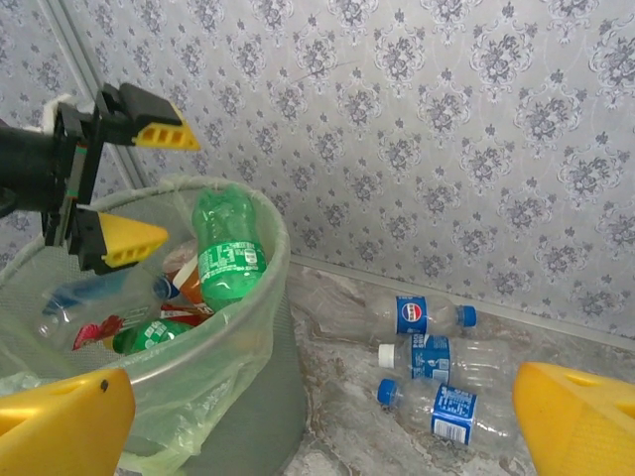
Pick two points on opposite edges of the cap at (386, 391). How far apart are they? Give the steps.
Real size ≈ 3.1 cm
Edge pixels: (383, 403), (390, 378)
Size in pixels = √((390 − 383)² + (403 − 378)²) = 26 px
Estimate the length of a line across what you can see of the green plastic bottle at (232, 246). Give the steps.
Real size ≈ 5.6 cm
Edge pixels: (198, 251), (259, 243)
Size in pixels = √((259 − 198)² + (251 − 243)²) = 62 px
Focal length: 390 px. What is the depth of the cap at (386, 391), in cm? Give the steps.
Depth = focal length × real size / size in pixels = 390 × 3.1 / 26 = 46.5 cm
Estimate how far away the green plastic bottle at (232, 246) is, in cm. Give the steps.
Depth = focal length × real size / size in pixels = 390 × 5.6 / 62 = 35.2 cm
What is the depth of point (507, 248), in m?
0.560
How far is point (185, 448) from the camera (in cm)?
25.9
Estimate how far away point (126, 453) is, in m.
0.268
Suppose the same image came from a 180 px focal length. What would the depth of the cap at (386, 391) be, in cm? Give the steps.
Depth = focal length × real size / size in pixels = 180 × 3.1 / 26 = 21.5 cm
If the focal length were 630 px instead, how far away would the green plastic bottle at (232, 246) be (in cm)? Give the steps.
Depth = focal length × real size / size in pixels = 630 × 5.6 / 62 = 56.9 cm
